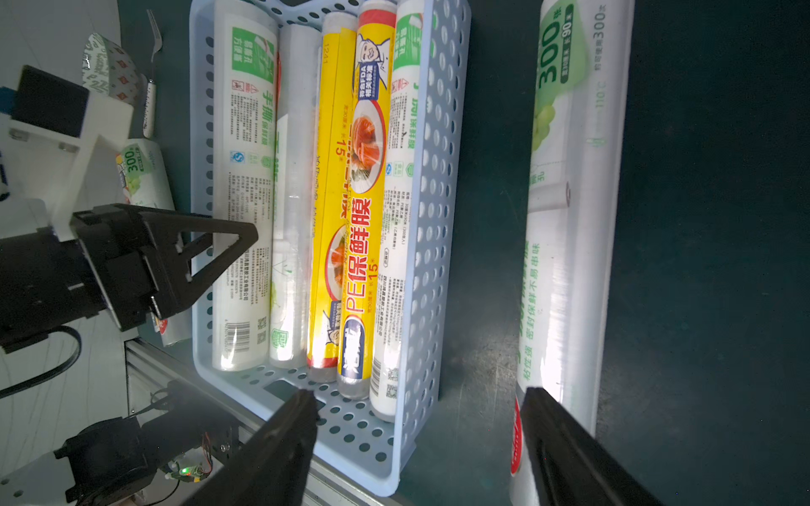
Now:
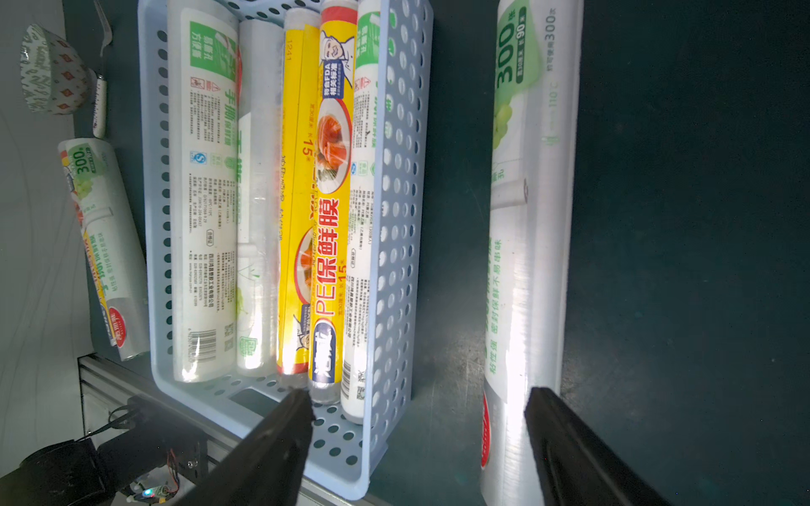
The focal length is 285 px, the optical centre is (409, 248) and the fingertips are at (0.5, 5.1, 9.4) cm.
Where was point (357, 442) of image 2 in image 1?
[386, 440]
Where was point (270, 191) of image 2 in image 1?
[304, 190]
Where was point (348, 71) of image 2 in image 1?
[383, 73]
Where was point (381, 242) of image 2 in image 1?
[417, 243]
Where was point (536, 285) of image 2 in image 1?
[576, 291]
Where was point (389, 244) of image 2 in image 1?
[424, 245]
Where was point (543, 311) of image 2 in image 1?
[581, 318]
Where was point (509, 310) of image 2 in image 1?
[546, 316]
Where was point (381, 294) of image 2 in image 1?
[415, 294]
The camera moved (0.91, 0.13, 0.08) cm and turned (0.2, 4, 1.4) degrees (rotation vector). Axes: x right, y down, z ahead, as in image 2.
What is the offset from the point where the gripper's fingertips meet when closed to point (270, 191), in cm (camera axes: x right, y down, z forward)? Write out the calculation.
Match in image 1: (304, 190)
Lens distortion: small
Corrected for the turn = (304, 190) rotated by (-0.2, -4, -1.4) degrees = (279, 192)
Parallax in x = 279 − 270 = 9 px, too small to triangulate
Estimated depth ≈ 25.7 cm
Right of the camera ≈ -12.6 cm
Down from the camera ≈ -4.8 cm
Offset = (right, down, depth) − fingertips = (-12.6, -4.8, 25.7) − (0.5, 5.1, 9.4) = (-13.1, -9.9, 16.3) cm
Would closing now pinch that exact spot? no
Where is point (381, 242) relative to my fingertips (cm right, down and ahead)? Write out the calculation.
Match in image 1: (417, 243)
Lens distortion: small
Corrected for the turn = (417, 243) rotated by (-0.2, -4, -1.4) degrees = (397, 244)
Parallax in x = 397 − 381 = 16 px
Pixels from centre = 397 − 409 = -12 px
Depth = (focal length × move right − pixels from centre × move ahead) / parallax = (285 × 0.91 − (-12) × 0.08) / 16 = (259.35 − (-0.96)) / 16 = 260.31 / 16 = 16.3 cm
Right of the camera = (x − centre x) × depth / focal length = (381 − 409) × 16.3 / 285 = -1.6 cm
Down from the camera = (y − centre y) × depth / focal length = (242 − 248) × 16.3 / 285 = -0.3 cm
Offset = (right, down, depth) − fingertips = (-1.6, -0.3, 16.3) − (0.5, 5.1, 9.4) = (-2.1, -5.4, 6.9) cm
Would closing now pinch that exact spot? no
